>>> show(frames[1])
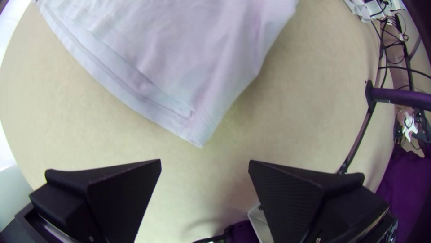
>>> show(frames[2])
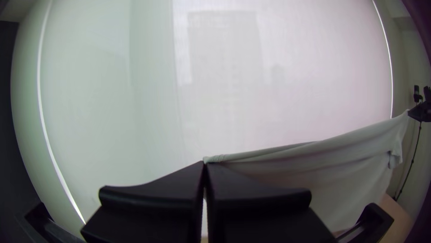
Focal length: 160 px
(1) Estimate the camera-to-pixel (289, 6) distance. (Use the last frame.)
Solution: 31.7 centimeters
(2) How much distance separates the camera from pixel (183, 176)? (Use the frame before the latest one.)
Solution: 15.4 centimeters
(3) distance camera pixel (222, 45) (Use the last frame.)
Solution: 35.2 centimeters
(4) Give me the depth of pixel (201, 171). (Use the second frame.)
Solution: 8.0 centimeters
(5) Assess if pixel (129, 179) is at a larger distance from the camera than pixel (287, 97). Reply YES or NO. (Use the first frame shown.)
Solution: NO
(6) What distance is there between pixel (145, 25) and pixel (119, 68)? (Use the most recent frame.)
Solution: 13.7 centimeters
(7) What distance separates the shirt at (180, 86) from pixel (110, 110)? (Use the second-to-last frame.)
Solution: 7.7 centimeters
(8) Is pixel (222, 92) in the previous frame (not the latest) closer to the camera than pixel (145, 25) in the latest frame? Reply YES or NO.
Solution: YES
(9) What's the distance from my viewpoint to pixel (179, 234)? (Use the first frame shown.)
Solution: 16.8 centimeters
